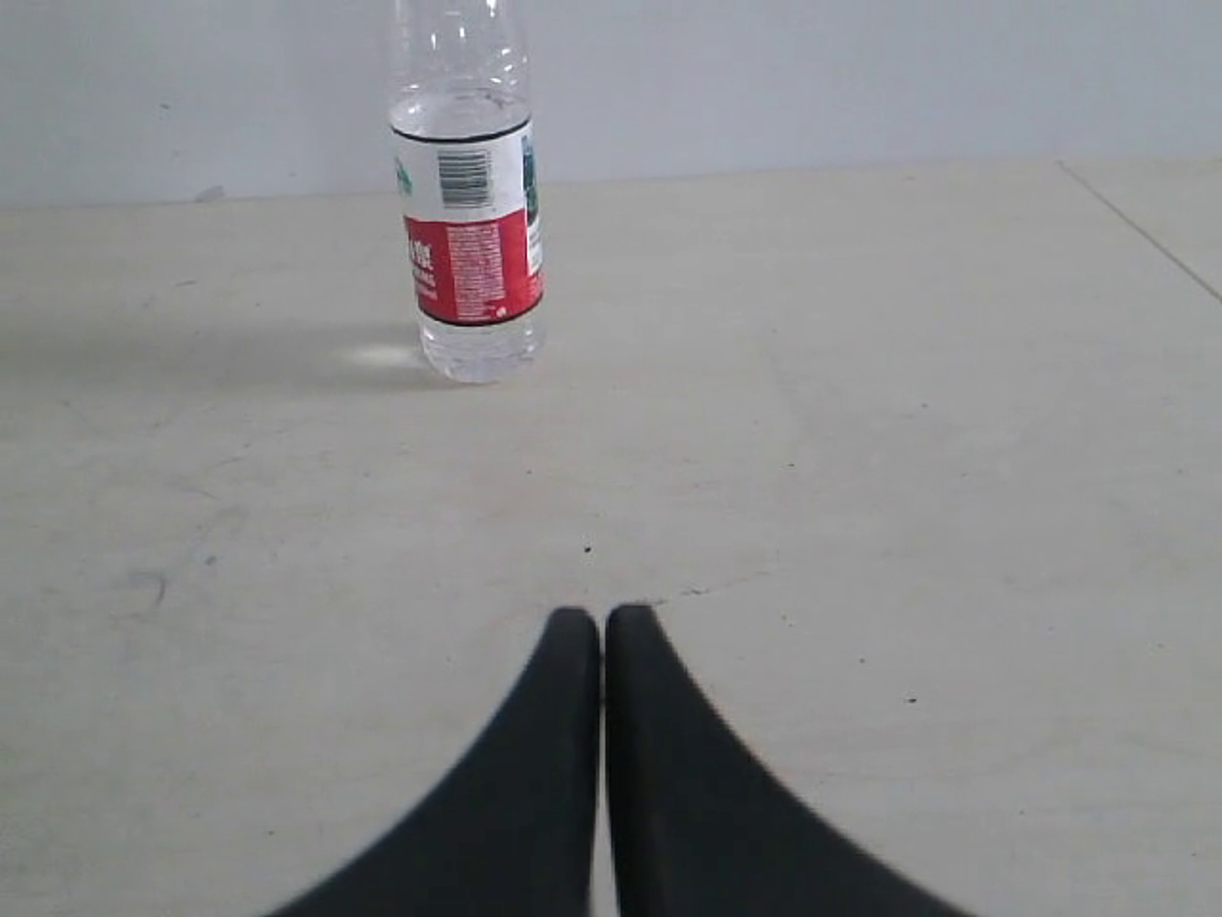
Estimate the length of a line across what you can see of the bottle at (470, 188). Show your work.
Real size ≈ 6.3 cm
Endpoints: (400, 194), (536, 184)
Size in pixels = sqrt((536 - 400)^2 + (194 - 184)^2) = 136 px
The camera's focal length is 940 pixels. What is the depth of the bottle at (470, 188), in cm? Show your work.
Distance = focal length * real size / size in pixels = 940 * 6.3 / 136 = 43.5 cm
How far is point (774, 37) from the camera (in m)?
0.62
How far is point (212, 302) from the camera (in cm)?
54.5
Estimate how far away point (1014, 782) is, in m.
0.29
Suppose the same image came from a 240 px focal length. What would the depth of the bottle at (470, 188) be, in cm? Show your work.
Distance = focal length * real size / size in pixels = 240 * 6.3 / 136 = 11.1 cm
